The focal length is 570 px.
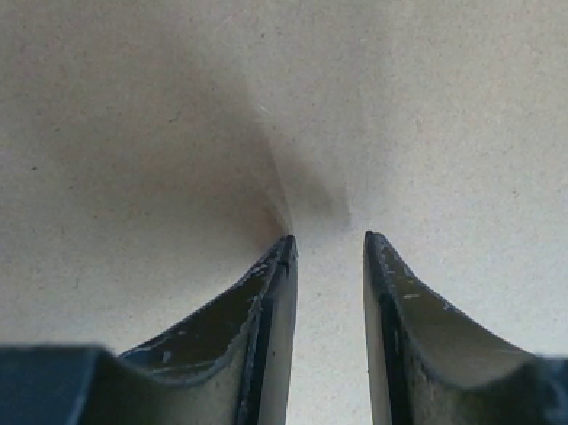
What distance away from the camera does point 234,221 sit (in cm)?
14.3

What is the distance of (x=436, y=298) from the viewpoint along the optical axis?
0.100 meters

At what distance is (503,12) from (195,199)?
0.295 ft

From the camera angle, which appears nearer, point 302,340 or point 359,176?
point 359,176

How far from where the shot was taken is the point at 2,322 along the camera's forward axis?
0.136 meters

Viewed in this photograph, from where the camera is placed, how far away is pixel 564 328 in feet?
0.773

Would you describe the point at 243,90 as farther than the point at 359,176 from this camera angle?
No

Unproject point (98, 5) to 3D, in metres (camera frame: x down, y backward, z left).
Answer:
(-0.038, -0.106, 0.034)

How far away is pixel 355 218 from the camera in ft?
0.516

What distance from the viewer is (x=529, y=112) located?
159 millimetres

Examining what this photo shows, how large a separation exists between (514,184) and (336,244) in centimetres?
6.2

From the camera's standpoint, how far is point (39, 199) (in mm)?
122

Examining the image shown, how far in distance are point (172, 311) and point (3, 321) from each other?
0.125ft

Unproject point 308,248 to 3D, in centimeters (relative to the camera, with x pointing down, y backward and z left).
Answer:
(1.0, -15.7, -0.7)

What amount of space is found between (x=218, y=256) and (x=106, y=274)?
27mm

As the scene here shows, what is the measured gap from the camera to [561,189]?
0.184 metres

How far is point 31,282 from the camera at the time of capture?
133 millimetres

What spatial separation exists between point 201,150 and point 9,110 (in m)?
0.038

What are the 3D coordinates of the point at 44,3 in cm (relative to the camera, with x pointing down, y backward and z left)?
(-3.7, -10.3, 4.3)

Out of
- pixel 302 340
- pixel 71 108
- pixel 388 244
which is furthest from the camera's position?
pixel 302 340

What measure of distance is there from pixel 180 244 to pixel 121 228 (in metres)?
0.015

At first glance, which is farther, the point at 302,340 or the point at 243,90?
the point at 302,340

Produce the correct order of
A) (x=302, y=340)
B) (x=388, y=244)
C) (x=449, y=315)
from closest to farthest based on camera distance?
(x=449, y=315) < (x=388, y=244) < (x=302, y=340)
